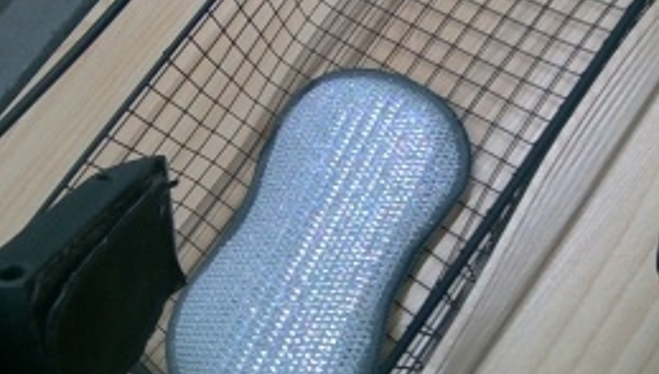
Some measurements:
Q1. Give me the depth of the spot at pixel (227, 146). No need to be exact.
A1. approx. 30cm

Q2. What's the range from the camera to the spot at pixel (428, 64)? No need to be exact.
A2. approx. 27cm

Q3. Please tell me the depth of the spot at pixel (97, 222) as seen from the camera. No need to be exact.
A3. approx. 7cm

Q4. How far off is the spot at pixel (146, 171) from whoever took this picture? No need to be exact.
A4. approx. 8cm

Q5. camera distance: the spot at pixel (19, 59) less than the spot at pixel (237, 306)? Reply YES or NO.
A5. NO

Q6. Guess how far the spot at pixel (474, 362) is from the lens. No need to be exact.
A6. approx. 23cm

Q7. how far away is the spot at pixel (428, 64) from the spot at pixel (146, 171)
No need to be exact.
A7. approx. 21cm

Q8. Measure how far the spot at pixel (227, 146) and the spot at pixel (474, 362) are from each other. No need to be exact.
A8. approx. 16cm

